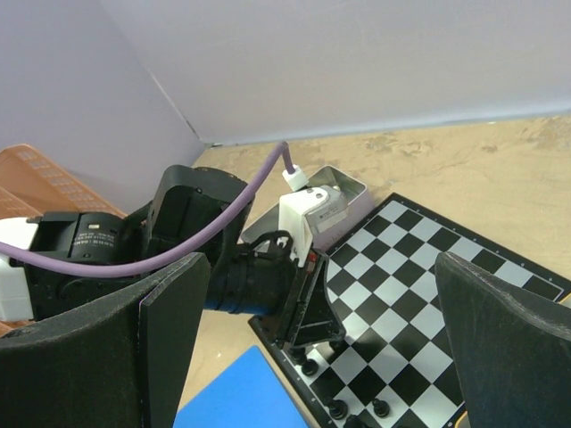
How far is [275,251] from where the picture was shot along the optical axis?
1.269 feet

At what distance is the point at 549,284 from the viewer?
1.205 ft

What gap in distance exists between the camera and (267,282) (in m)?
0.350

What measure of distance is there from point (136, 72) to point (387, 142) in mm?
599

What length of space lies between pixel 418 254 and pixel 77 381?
1.462 ft

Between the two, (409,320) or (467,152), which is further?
(467,152)

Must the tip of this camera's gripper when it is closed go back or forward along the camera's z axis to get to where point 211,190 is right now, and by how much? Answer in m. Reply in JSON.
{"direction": "forward", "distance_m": 0.144}

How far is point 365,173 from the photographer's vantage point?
2.159 ft

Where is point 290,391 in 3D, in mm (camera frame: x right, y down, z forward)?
(6, 204, 441)

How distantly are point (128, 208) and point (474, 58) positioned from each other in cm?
75.6

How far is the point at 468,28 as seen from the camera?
1.807 feet

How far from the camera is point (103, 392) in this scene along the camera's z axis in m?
0.082

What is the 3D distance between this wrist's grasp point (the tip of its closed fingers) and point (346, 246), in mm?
397

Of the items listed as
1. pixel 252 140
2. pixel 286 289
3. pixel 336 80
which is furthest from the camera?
pixel 252 140

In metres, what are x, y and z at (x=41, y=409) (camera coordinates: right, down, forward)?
(-0.040, 0.032, 0.066)

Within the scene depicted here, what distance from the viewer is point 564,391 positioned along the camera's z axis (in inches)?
2.52

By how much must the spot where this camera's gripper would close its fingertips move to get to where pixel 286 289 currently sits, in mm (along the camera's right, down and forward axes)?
(-12, 51, 205)

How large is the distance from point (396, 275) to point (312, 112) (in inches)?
17.88

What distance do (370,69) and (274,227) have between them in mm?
327

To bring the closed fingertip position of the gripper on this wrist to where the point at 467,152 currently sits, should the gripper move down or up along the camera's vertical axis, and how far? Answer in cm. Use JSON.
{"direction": "up", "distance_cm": 11.5}

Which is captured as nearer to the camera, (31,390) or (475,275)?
(31,390)

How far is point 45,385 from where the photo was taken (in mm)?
67

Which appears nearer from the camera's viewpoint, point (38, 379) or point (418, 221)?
point (38, 379)

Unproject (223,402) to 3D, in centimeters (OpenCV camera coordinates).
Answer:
(-7.4, 22.8, 47.2)

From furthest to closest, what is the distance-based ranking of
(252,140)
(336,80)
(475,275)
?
(252,140) > (336,80) > (475,275)

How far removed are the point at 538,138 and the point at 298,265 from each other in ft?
1.408

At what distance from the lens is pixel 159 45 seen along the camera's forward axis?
0.868 m
